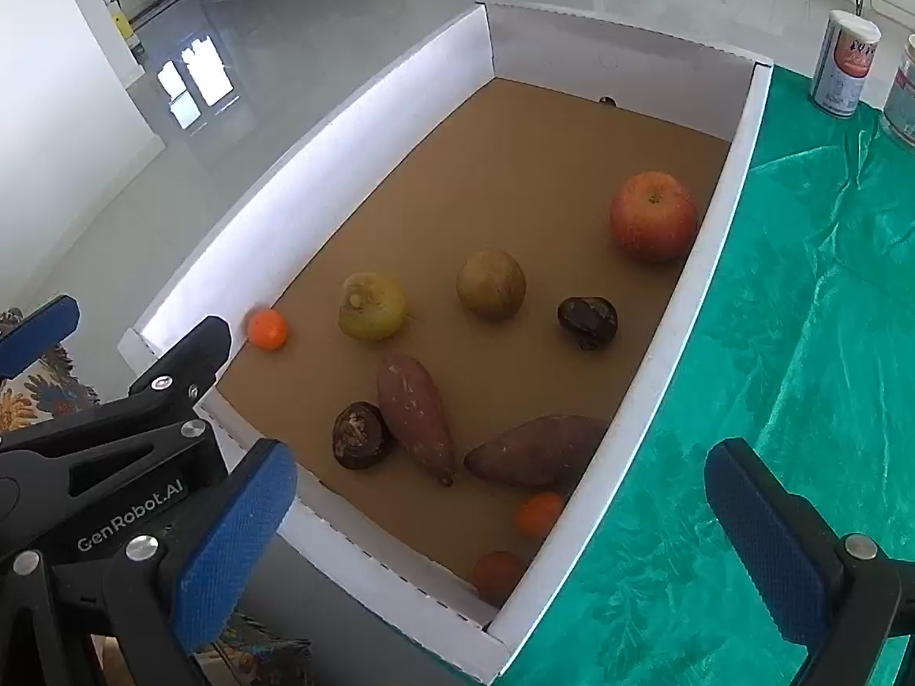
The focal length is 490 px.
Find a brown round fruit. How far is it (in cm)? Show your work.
Position in the image: (491, 286)
Endpoints: (491, 249), (491, 322)
Apparent size = 322 - 249 = 73 px
Actual size ~ 5.0 cm
Depth = focal length * actual size / apparent size = 490 * 5.0 / 73 = 33.6 cm
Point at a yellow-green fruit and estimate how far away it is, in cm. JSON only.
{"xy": [373, 305], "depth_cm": 31.8}
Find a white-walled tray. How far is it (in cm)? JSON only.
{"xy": [680, 313], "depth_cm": 22.6}
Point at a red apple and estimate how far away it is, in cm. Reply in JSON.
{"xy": [651, 217], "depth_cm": 32.1}
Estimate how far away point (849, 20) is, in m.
0.357
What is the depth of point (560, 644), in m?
0.229
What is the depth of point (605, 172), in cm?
41.3
